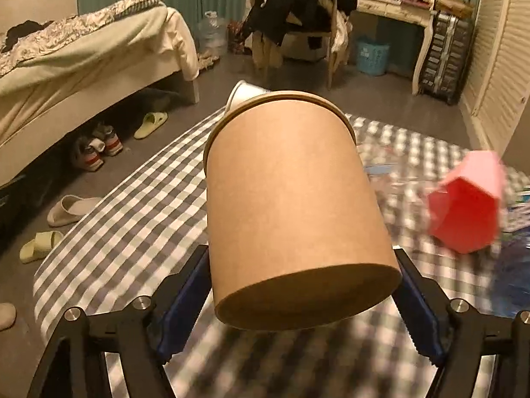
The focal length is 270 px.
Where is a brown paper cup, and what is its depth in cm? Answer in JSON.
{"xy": [302, 252], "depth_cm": 7.2}
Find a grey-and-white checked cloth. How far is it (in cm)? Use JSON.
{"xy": [348, 384], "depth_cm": 10.8}
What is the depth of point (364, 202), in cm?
9.1
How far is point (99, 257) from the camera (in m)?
0.150
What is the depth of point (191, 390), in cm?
9.8
